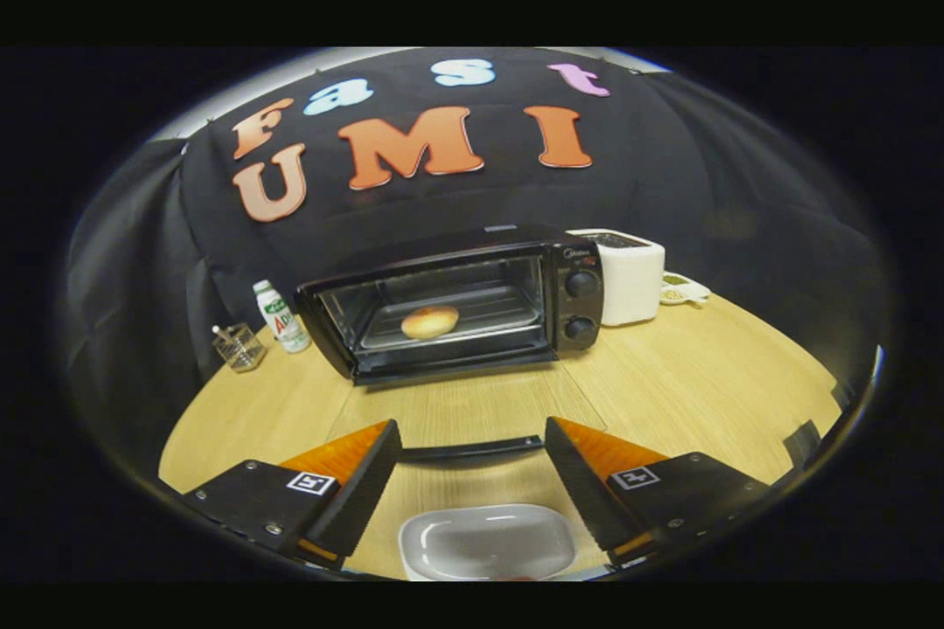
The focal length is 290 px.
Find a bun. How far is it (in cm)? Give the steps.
Pixel: (430, 321)
Endpoints: (401, 325), (456, 321)
Size in pixels = √((456 − 401)² + (325 − 321)²) = 55 px
Physical size ≈ 7.0 cm
Distance from the camera = focal length × physical size / size in pixels = 290 × 7.0 / 55 = 36.9 cm
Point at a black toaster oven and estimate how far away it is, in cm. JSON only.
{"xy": [543, 324], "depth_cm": 34.1}
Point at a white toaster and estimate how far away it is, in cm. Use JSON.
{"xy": [632, 256], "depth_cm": 34.6}
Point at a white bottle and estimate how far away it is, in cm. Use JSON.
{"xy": [282, 321], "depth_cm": 48.2}
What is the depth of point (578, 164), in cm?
65.1
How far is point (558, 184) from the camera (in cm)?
69.1
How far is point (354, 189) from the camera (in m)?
0.68
